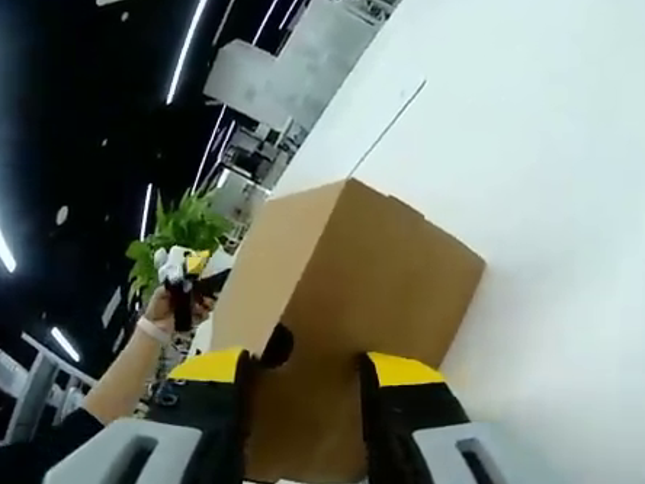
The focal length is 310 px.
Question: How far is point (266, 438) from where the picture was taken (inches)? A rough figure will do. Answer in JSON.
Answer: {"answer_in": 4}

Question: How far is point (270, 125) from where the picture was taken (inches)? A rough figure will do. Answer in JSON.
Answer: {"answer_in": 194}

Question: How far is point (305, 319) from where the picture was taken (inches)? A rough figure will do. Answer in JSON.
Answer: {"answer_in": 5}

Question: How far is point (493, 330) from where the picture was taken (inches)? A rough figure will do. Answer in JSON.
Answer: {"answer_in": 5}

